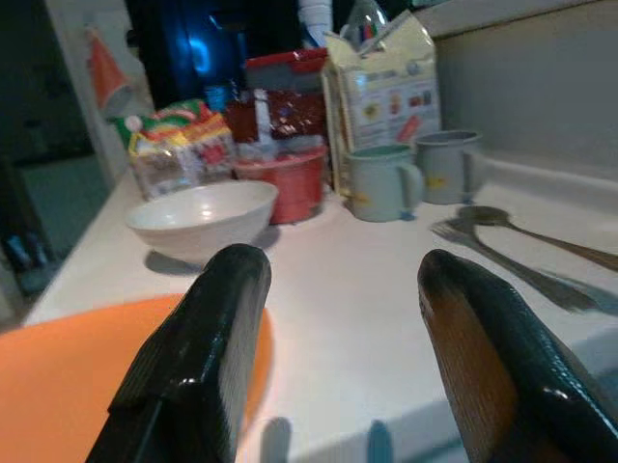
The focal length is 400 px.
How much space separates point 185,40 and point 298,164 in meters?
0.330

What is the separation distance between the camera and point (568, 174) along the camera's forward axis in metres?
0.426

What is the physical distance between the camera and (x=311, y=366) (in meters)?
0.254

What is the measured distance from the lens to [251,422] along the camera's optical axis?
0.714ft

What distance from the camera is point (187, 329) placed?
0.216ft

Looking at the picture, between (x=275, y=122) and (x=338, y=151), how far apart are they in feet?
0.324

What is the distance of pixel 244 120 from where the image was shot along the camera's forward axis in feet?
1.861

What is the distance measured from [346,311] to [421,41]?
410mm

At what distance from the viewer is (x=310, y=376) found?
0.245 m

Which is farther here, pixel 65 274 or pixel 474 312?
pixel 65 274

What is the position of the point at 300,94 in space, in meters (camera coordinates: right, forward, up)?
(-0.017, 0.585, 0.205)

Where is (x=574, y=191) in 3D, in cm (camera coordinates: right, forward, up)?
(27.7, 41.5, 4.2)

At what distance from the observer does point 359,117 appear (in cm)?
50.9

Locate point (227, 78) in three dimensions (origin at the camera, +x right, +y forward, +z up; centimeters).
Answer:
(-14.3, 66.0, 25.7)

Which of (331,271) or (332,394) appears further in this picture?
(331,271)

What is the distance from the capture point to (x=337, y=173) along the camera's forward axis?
58.5 centimetres

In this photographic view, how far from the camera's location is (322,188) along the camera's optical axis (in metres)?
0.519

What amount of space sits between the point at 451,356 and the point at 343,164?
1.631ft

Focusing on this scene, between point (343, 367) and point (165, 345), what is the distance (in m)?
0.201

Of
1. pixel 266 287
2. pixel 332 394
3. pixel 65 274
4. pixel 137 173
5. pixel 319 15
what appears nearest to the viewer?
pixel 266 287

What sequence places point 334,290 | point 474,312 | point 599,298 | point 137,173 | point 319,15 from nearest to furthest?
point 474,312 < point 599,298 < point 334,290 < point 137,173 < point 319,15

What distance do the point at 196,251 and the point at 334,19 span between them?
564 millimetres

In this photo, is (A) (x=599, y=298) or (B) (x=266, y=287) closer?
(B) (x=266, y=287)
